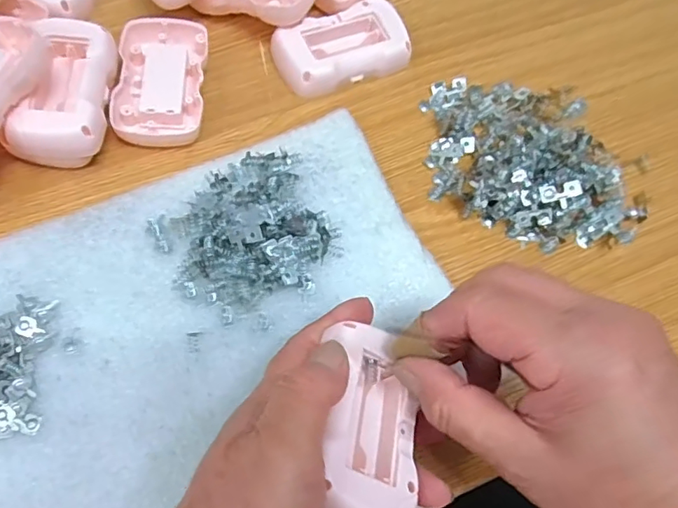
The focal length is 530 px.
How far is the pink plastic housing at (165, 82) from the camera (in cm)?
33.2
